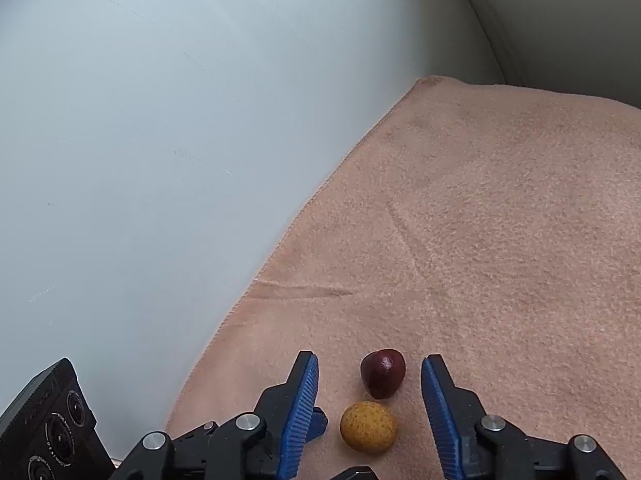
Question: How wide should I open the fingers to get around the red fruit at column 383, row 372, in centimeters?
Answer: 2.1

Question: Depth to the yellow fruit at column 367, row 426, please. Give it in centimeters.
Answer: 12.7

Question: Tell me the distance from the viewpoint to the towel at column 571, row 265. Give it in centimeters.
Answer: 12.2

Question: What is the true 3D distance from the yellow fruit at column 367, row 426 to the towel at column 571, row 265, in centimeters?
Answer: 11.5

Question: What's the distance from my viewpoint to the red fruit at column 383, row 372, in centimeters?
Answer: 13.9

